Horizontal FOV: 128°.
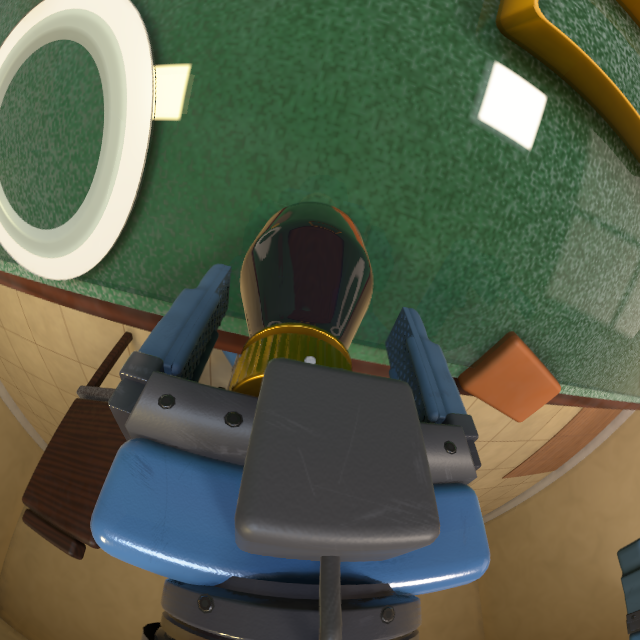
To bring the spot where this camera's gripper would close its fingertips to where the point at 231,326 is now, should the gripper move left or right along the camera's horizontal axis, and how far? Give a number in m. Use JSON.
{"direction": "left", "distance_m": 0.065}

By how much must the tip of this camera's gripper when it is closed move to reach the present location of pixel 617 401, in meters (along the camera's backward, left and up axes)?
(-0.153, -0.557, -0.159)

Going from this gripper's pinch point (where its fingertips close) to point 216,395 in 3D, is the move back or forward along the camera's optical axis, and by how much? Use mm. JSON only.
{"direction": "back", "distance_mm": 89}

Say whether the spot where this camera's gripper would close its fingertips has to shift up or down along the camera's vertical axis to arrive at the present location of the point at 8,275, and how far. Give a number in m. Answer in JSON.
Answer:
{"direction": "up", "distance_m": 0.046}

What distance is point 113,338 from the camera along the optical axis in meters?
1.285

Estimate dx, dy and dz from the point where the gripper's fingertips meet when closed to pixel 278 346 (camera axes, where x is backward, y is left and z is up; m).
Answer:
(0.082, 0.008, -0.014)

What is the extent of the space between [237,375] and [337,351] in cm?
3.0

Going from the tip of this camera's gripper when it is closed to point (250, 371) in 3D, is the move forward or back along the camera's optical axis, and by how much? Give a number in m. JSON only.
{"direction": "back", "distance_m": 0.086}

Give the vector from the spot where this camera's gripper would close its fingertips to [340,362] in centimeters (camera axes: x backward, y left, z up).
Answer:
(7.8, -0.9, -1.9)

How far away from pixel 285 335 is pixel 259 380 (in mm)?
16

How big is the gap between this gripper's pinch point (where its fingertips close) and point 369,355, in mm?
91

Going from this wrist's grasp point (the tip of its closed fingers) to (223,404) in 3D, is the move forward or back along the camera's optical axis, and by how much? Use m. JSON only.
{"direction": "back", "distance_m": 0.091}

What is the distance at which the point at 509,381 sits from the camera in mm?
227

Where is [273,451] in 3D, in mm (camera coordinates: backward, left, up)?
(-39, 7, -20)

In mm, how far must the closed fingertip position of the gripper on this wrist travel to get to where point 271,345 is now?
83

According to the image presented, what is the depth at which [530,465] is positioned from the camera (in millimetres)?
2180

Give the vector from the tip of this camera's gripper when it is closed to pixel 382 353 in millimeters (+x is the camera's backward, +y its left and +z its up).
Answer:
(-70, -54, -34)

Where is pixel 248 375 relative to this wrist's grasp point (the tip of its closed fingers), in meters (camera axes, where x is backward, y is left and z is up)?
(0.087, 0.015, -0.021)

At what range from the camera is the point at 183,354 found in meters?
0.090
